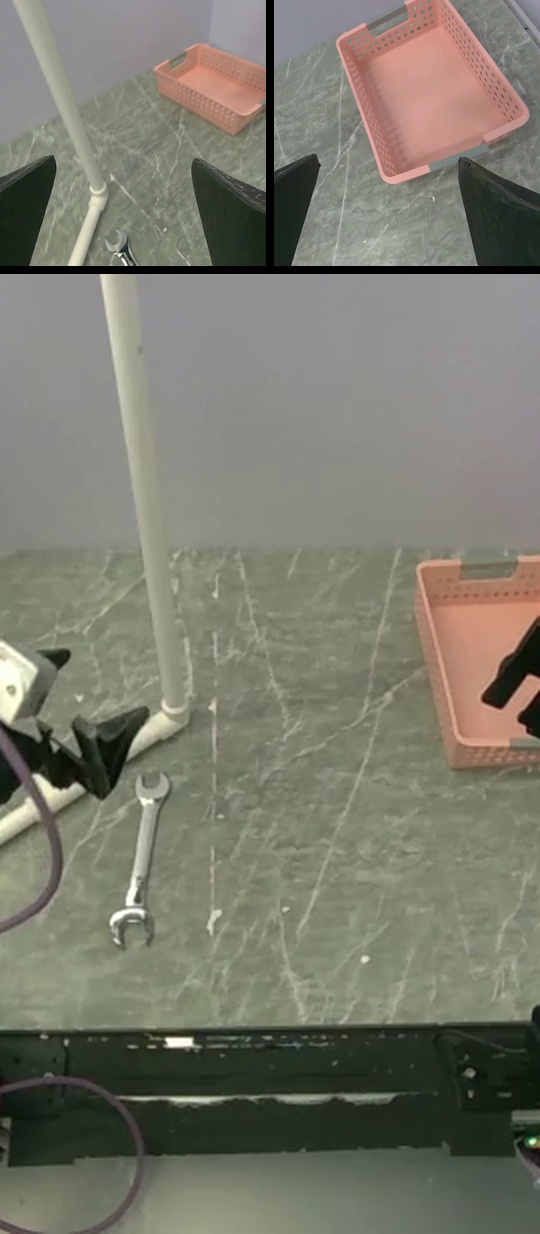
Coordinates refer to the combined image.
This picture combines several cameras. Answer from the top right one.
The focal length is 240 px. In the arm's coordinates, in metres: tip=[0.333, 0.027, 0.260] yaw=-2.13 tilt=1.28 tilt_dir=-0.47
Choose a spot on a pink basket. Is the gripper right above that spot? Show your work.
Pink basket: pixel (389, 160)
Going straight down, the gripper lands at: (441, 205)
Gap right in the image ≈ -0.070 m
Gap up in the image ≈ 0.065 m
Image right, in the arm's axes = (cos(yaw), sin(yaw)) = (cos(-2.13), sin(-2.13)) = (-0.531, -0.848)
Image up, in the arm's axes = (-sin(yaw), cos(yaw)) = (0.848, -0.531)
Move = gap right × image right + gap up × image up = -0.070 × (-0.531, -0.848) + 0.065 × (0.848, -0.531) = (0.092, 0.025) m
Target = tip + move = (0.333, 0.027) + (0.092, 0.025) = (0.425, 0.052) m
Distance to move = √(0.092² + 0.025²) = 0.095 m
Lined up (within 0.02 m)? 0.095 ≥ 0.02, so no
